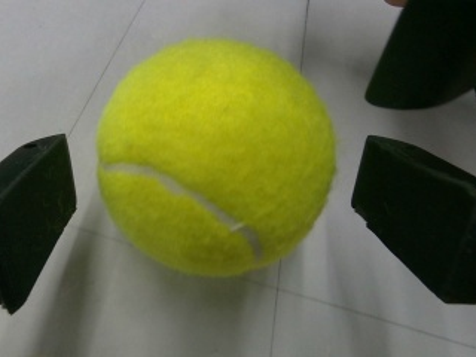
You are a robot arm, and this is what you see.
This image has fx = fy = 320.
Would the yellow-green tennis ball @ 216,150 go between two walls 30 mm apart?
No.
